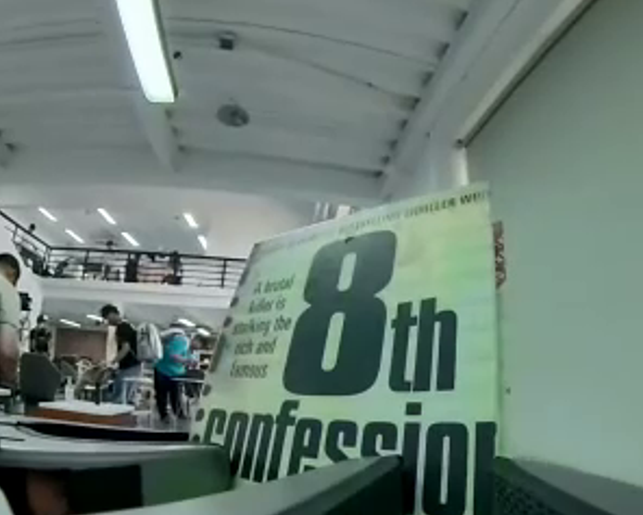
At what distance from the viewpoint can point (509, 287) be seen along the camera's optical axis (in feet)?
4.736

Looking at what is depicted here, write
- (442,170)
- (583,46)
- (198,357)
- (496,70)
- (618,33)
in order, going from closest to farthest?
1. (618,33)
2. (583,46)
3. (496,70)
4. (442,170)
5. (198,357)

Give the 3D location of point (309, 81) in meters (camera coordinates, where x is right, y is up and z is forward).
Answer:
(-0.132, 1.210, 2.242)

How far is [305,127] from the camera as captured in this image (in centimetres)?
270.6

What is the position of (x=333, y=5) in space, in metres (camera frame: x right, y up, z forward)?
(-0.022, 1.401, 1.674)

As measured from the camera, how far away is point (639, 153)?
0.732 m

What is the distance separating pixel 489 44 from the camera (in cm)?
147.4

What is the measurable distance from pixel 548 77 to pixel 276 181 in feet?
7.901

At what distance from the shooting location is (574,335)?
37.82 inches

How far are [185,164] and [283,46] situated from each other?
157.2 cm

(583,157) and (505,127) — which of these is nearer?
(583,157)

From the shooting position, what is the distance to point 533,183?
132.5 cm

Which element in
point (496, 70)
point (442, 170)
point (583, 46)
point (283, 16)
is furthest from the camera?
point (442, 170)

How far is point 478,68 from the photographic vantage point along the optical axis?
162.2 centimetres

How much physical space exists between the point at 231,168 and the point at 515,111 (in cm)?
246.7

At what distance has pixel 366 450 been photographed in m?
0.117

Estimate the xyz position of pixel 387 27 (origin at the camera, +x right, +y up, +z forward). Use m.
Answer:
(0.299, 1.362, 1.748)

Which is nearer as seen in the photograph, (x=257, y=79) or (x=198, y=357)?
(x=257, y=79)

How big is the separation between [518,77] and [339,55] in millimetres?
1098

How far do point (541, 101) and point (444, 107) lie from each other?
2.584ft

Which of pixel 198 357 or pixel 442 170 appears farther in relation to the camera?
pixel 198 357

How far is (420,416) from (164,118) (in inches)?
122.39

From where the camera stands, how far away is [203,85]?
2.355m
